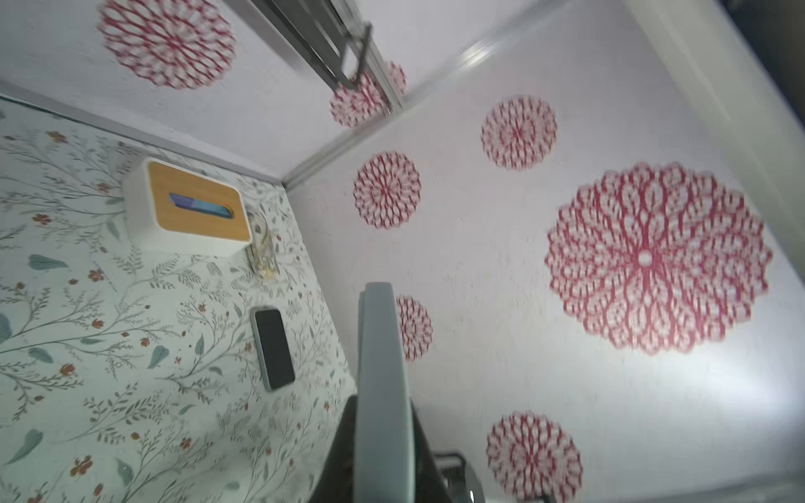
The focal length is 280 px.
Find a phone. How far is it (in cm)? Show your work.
Pixel: (266, 318)
Edges: (257, 350), (287, 344)
Size in pixels = √((287 − 257)² + (350 − 344)²) = 31 px
Real size ≈ 6.1 cm
Depth = focal length × real size ÷ size in pixels = 280 × 6.1 ÷ 31 = 55.1 cm
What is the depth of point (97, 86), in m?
0.420
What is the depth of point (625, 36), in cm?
62.6
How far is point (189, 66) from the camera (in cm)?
45.7
